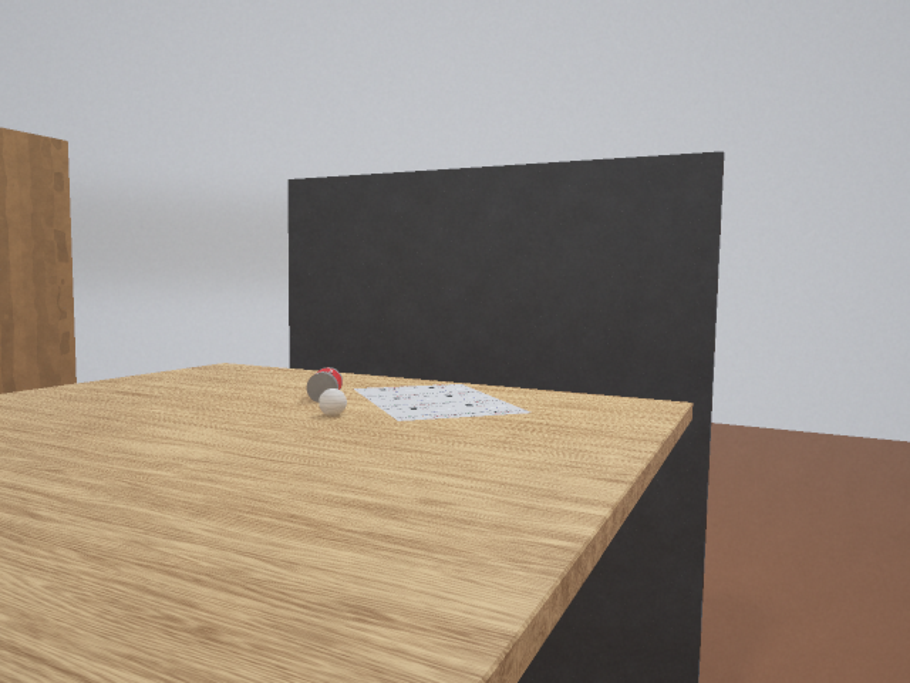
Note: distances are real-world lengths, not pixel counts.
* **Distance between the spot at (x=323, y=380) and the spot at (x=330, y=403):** 12.7 centimetres
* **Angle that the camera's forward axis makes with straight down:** 85 degrees
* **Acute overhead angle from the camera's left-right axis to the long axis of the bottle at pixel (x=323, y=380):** 88 degrees
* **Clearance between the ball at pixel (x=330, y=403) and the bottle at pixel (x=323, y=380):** 8.4 centimetres
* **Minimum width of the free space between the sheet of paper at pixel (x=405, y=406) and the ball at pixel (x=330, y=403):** 6.3 centimetres
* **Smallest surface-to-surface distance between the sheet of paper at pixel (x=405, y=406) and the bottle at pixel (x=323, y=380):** 3.7 centimetres
